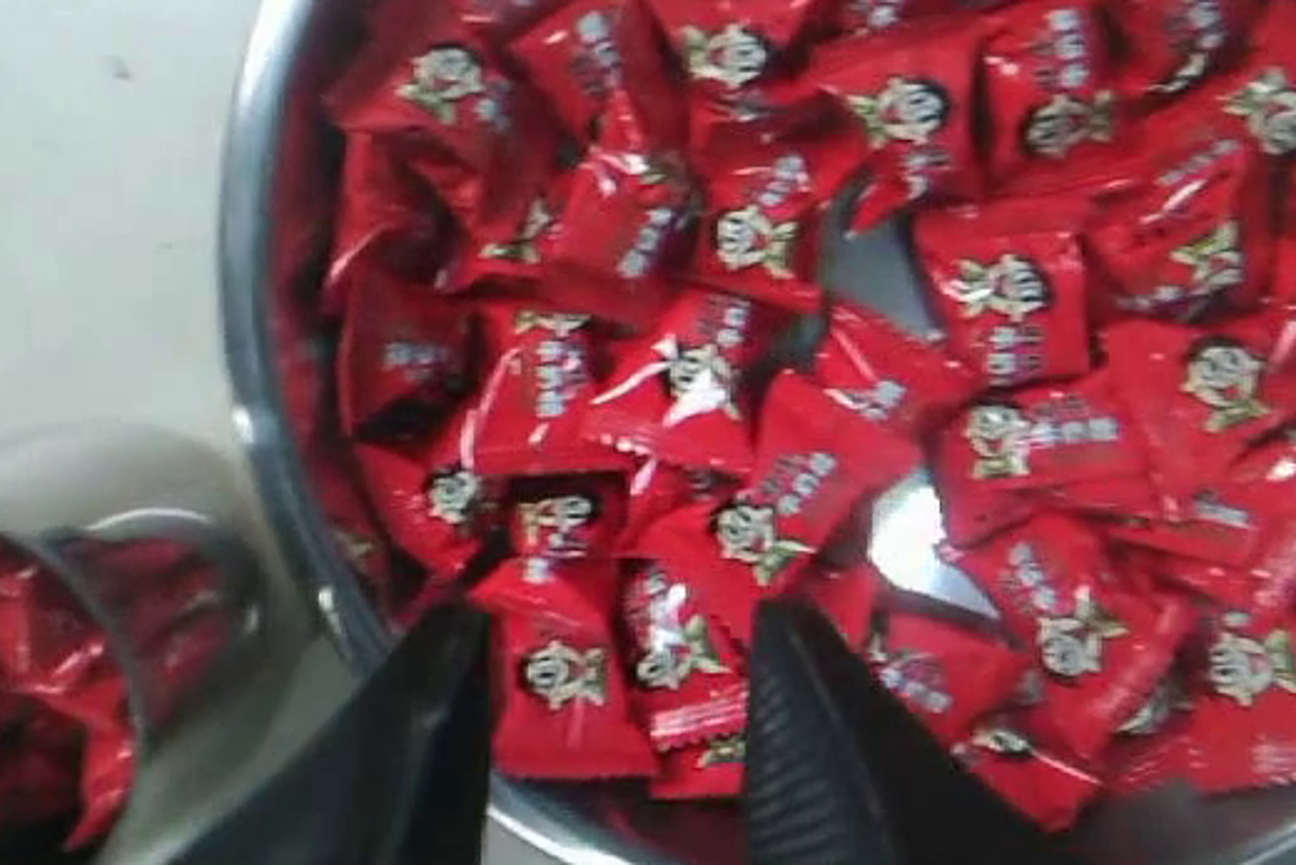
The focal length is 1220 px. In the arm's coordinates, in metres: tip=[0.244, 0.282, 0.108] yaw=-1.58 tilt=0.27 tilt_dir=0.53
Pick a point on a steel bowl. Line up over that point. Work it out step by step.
Steel bowl: pixel (1187, 851)
Spot straight below the gripper: (692, 475)
Gap right in the picture ~ 0.085 m
Gap up in the picture ~ -0.056 m
Picture right, in the arm's axes = (cos(yaw), sin(yaw)) = (cos(-1.58), sin(-1.58)) = (-0.009, -1.000)
Picture up, in the arm's axes = (-sin(yaw), cos(yaw)) = (1.000, -0.009)
Move = gap right * picture right + gap up * picture up = 0.085 * (-0.009, -1.000) + (-0.056) * (1.000, -0.009) = (-0.057, -0.084) m
Target = tip + move = (0.244, 0.282) + (-0.057, -0.084) = (0.187, 0.198) m
Length of the move = sqrt((-0.057)**2 + (-0.084)**2) = 0.102 m
Already lined up (within 0.02 m)? 0.102 >= 0.02, so no
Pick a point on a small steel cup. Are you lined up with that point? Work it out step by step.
Small steel cup: pixel (73, 499)
Spot straight below the gripper: (692, 475)
Gap right in the picture ~ -0.093 m
Gap up in the picture ~ 0.000 m
Picture right, in the arm's axes = (cos(yaw), sin(yaw)) = (cos(-1.58), sin(-1.58)) = (-0.009, -1.000)
Picture up, in the arm's axes = (-sin(yaw), cos(yaw)) = (1.000, -0.009)
Move = gap right * picture right + gap up * picture up = -0.093 * (-0.009, -1.000) + 0.000 * (1.000, -0.009) = (0.001, 0.093) m
Target = tip + move = (0.244, 0.282) + (0.001, 0.093) = (0.245, 0.375) m
Length of the move = sqrt(0.001**2 + 0.093**2) = 0.093 m
Lined up (within 0.02 m)? 0.093 >= 0.02, so no
